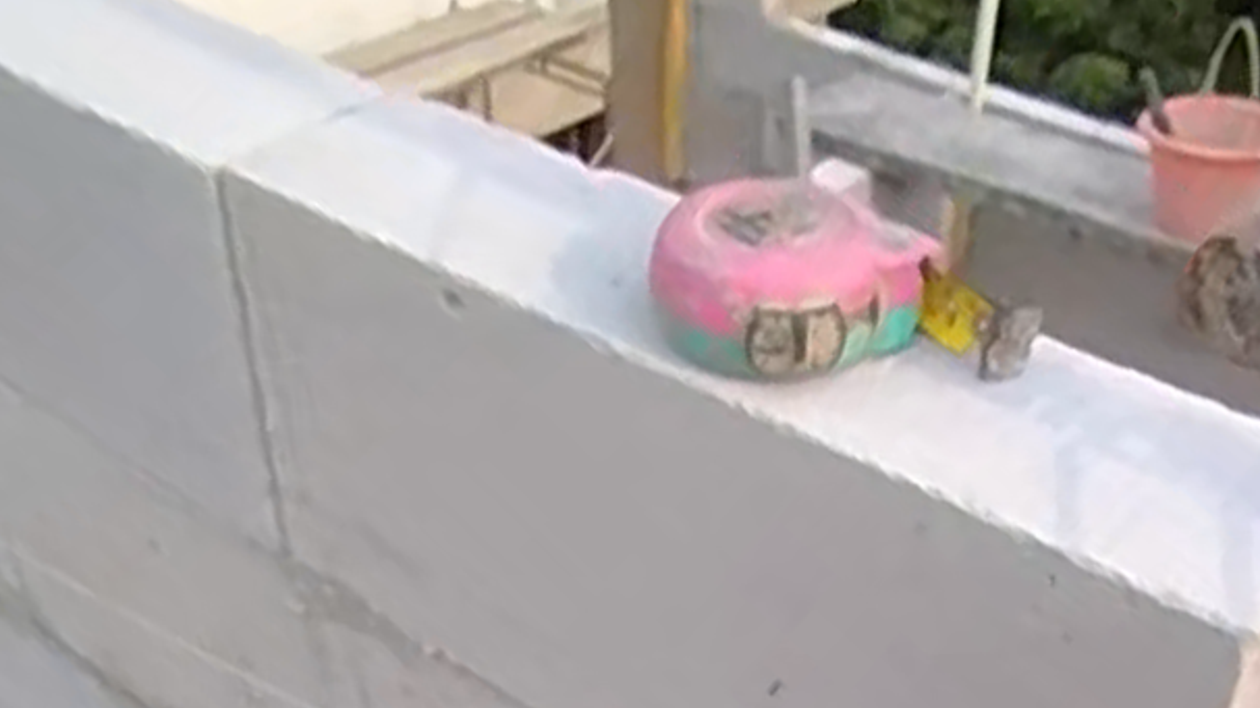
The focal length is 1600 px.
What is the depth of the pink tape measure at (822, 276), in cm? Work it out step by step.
Edges: (658, 316), (1039, 311)
Real size: about 12.2 cm
Apparent size = sqrt((1039 - 658)^2 + (316 - 311)^2) = 381 px
Distance = focal length * real size / apparent size = 1600 * 12.2 / 381 = 51.2 cm
